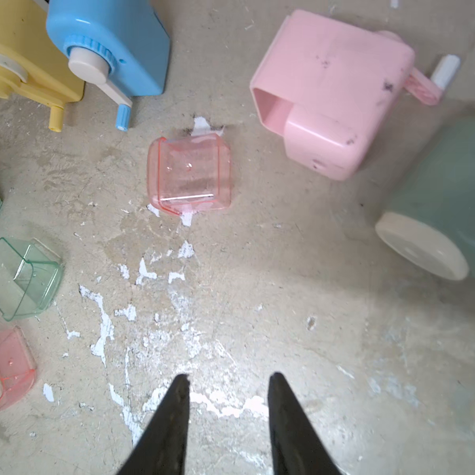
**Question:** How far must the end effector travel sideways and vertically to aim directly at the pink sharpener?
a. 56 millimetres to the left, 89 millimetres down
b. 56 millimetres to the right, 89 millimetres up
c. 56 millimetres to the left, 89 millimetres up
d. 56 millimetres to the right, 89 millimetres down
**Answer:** b

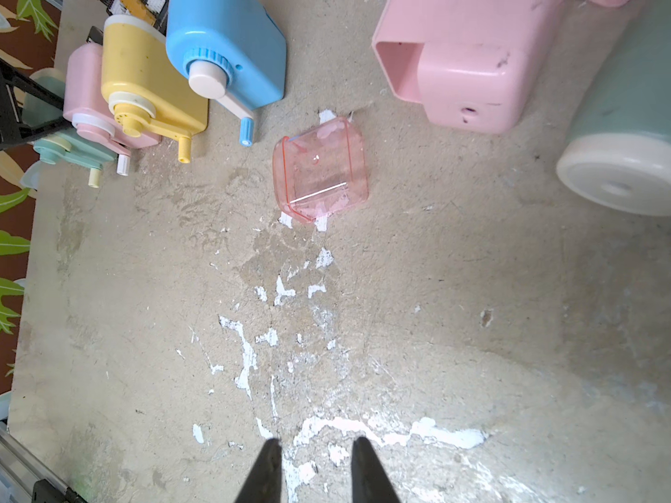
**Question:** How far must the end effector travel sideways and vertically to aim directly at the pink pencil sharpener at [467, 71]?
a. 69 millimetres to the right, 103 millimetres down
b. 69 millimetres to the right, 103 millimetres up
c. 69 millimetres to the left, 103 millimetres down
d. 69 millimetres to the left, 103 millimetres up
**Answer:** b

